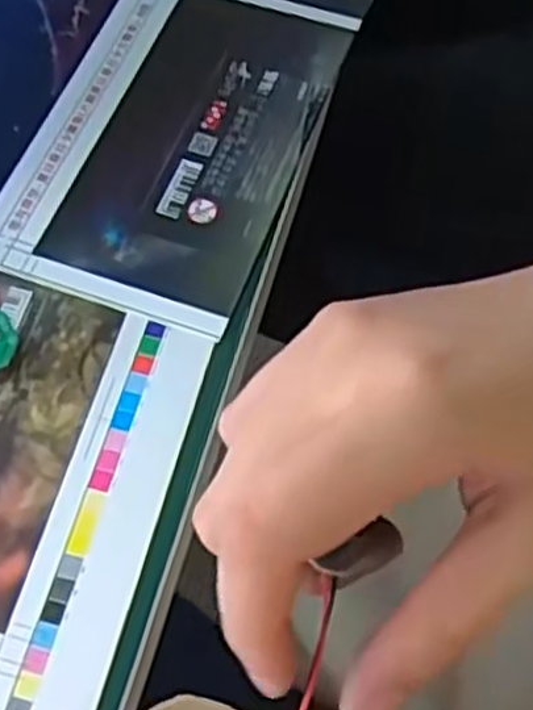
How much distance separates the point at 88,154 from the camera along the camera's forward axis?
0.30 m

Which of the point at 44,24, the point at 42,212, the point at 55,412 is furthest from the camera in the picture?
the point at 44,24

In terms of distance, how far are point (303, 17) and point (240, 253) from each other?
101 millimetres

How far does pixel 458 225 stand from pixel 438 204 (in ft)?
0.07

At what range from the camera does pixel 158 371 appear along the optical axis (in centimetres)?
26.9

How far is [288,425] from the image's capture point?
0.617ft

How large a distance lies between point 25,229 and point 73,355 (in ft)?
0.15

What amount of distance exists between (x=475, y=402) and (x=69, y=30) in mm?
223

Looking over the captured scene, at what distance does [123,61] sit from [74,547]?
6.65 inches

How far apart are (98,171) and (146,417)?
3.49 inches

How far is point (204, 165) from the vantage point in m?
0.30

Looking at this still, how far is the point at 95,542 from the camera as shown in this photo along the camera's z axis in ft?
0.81

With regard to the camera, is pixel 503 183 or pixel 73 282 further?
pixel 503 183

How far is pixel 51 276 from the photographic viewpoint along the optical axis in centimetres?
28.2

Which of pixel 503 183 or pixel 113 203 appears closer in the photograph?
pixel 113 203

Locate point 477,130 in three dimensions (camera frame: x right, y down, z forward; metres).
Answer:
(0.122, -0.130, 0.534)

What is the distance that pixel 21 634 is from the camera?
0.776ft

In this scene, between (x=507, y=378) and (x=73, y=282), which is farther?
(x=73, y=282)

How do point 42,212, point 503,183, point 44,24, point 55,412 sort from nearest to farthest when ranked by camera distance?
point 55,412 < point 42,212 < point 44,24 < point 503,183

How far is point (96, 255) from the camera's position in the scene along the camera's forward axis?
0.935ft

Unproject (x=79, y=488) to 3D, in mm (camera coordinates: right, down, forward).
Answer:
(-50, 36, 253)

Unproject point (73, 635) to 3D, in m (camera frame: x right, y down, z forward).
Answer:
(-0.048, 0.070, 0.235)

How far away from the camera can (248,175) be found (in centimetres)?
29.7
